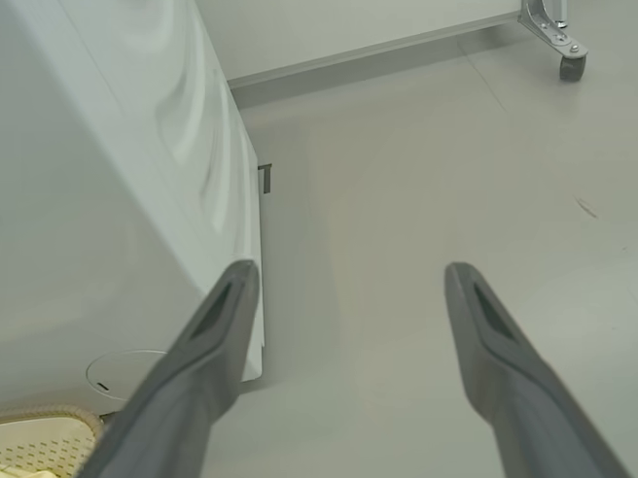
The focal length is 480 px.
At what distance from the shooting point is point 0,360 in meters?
0.45

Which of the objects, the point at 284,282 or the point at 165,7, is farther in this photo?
the point at 284,282

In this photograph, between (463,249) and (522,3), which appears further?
(522,3)

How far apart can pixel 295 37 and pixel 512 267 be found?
0.62 metres

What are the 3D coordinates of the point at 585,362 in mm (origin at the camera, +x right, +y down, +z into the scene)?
(284, 133, 502)

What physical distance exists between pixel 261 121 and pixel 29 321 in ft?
2.26

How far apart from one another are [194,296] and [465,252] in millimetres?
379

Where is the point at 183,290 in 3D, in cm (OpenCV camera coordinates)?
(-11.9, 4.5, 41.8)

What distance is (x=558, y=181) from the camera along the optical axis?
69.8 cm

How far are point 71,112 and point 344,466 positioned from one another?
406 mm

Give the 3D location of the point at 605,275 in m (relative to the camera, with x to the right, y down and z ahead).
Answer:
(0.346, 0.045, 0.569)

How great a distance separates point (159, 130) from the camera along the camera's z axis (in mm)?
403

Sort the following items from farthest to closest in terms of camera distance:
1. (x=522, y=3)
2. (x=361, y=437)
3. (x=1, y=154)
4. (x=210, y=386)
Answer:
(x=522, y=3) → (x=361, y=437) → (x=1, y=154) → (x=210, y=386)

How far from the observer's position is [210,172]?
535 mm

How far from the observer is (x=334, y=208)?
2.510 ft

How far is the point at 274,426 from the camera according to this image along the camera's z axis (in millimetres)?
532

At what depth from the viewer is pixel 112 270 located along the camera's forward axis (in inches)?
15.24

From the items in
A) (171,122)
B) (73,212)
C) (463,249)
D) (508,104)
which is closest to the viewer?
(73,212)

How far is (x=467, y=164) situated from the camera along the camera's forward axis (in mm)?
769

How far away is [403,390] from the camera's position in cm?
52.8

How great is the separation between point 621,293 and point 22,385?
663 millimetres

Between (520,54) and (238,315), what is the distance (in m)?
1.05

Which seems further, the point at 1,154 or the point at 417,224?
the point at 417,224
